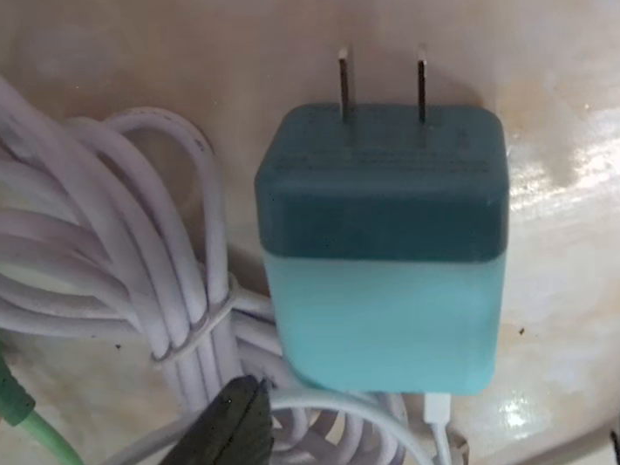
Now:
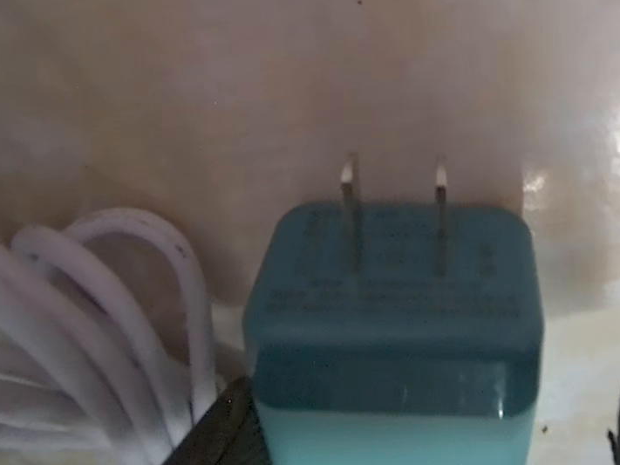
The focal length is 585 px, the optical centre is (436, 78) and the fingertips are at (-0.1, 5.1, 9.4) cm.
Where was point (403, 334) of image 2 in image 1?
[390, 184]
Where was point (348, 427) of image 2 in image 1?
[342, 272]
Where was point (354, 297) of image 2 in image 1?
[349, 161]
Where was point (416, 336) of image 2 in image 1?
[401, 186]
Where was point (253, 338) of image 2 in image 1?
[264, 194]
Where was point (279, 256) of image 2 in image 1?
[284, 139]
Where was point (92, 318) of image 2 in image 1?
[128, 188]
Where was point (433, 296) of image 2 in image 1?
[416, 160]
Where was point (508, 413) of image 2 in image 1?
[481, 259]
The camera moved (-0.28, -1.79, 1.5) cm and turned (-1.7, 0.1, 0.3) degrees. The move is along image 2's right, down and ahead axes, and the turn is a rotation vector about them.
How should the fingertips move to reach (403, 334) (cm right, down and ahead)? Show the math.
Same point in image 1: (390, 184)
Lens distortion: small
Corrected for the turn = (390, 184) rotated by (1.7, -0.1, -0.3) degrees = (390, 166)
Shift in y = 166 - 334 = -168 px
Pixels from centre = 166 - 78 = 88 px
Depth = (focal length · move down - pixels from centre · move ahead) / shift = (585 · (-1.79) - 88 · 1.5) / (-168) = (-1047.15 - 132) / (-168) = -1179.15 / (-168) = 7.0 cm
Right of the camera ≈ -0.4 cm
Down from the camera ≈ 2.9 cm
From the fingertips = (right, down, depth) - fingertips = (-0.4, 2.9, 7.0) - (-0.1, 5.1, 9.4) = (-0.3, -2.2, -2.4) cm
Between the fingers? no
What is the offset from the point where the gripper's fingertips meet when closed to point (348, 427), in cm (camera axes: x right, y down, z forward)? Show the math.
Same point in image 1: (342, 272)
Lens distortion: small
Corrected for the turn = (342, 272) rotated by (1.7, -0.1, -0.3) degrees = (343, 253)
Shift in y = 253 - 427 = -174 px
Pixels from centre = 253 - 78 = 175 px
Depth = (focal length · move down - pixels from centre · move ahead) / shift = (585 · (-1.79) - 175 · 1.5) / (-174) = (-1047.15 - 262.5) / (-174) = -1309.65 / (-174) = 7.5 cm
Right of the camera ≈ -1.1 cm
Down from the camera ≈ 4.2 cm
From the fingertips = (right, down, depth) - fingertips = (-1.1, 4.2, 7.5) - (-0.1, 5.1, 9.4) = (-1.0, -0.9, -1.9) cm
Between the fingers? maybe
